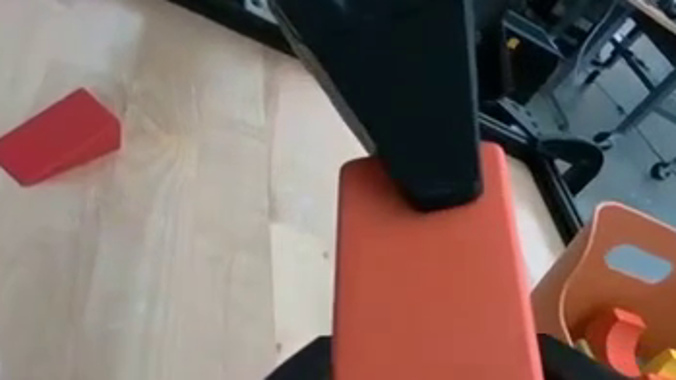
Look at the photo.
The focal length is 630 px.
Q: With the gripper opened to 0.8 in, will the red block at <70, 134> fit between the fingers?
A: No.
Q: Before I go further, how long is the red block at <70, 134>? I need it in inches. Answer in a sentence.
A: Judging from the image, the red block at <70, 134> is about 2.3 in long.
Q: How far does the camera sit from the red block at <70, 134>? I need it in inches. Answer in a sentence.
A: The distance between the lens and the red block at <70, 134> is 12.7 in.
